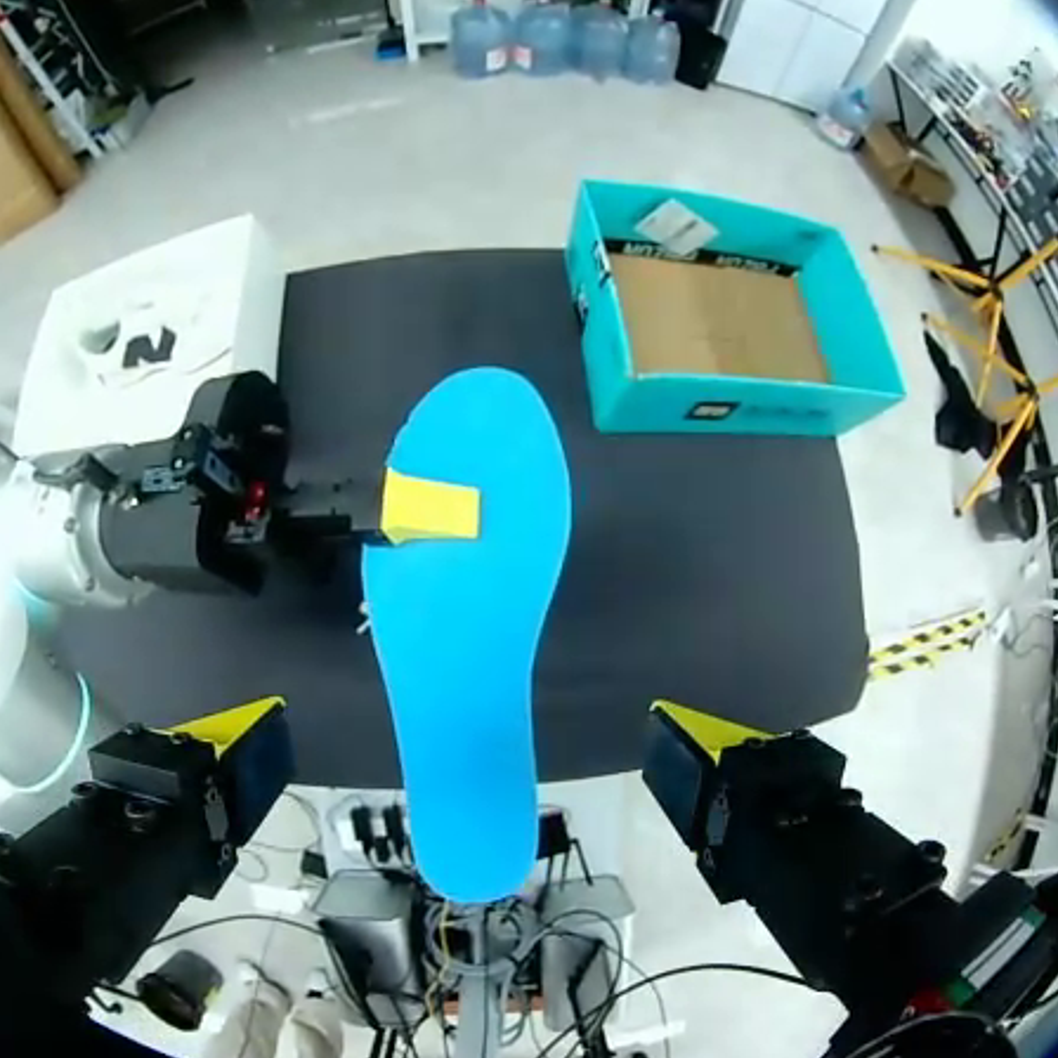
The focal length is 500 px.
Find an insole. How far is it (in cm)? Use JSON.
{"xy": [459, 608], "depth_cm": 20.8}
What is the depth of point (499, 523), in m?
0.213
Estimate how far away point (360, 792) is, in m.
1.127
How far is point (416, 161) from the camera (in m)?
1.615
